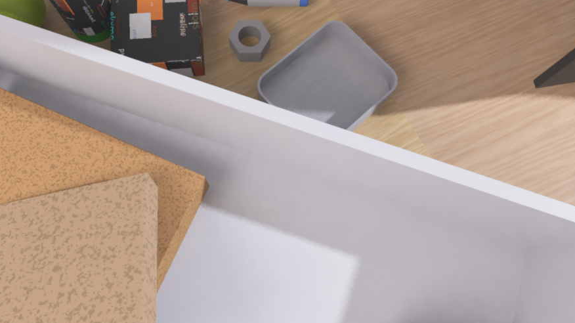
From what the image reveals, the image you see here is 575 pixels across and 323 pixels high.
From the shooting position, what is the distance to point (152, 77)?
1.195ft

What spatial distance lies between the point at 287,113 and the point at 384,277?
19.5 cm

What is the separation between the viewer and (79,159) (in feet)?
1.382

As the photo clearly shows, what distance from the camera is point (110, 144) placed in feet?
1.398

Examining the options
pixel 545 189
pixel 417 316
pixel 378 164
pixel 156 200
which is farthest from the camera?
pixel 545 189

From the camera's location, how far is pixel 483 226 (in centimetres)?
44.1

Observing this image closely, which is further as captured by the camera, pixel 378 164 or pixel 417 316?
pixel 417 316

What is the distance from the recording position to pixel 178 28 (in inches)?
18.53

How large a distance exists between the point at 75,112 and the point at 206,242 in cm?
19.0

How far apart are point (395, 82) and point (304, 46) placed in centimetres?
10.2

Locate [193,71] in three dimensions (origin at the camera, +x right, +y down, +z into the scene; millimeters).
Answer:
(-97, -93, 484)

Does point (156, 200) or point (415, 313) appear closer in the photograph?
point (156, 200)

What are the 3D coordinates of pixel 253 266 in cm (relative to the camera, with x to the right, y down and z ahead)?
(-3.3, 9.9, 44.5)

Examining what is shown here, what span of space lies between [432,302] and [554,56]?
30.9 centimetres

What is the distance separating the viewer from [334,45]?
51.0 centimetres

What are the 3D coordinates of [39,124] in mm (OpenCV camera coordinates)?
(-227, -34, 428)

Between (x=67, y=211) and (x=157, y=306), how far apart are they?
0.394ft

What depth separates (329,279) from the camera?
445mm

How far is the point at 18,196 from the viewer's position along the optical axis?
41.0 centimetres

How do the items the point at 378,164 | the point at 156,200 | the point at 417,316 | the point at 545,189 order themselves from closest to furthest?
the point at 378,164 → the point at 156,200 → the point at 417,316 → the point at 545,189

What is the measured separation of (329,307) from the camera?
17.24 inches

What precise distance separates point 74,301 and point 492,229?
0.364 meters
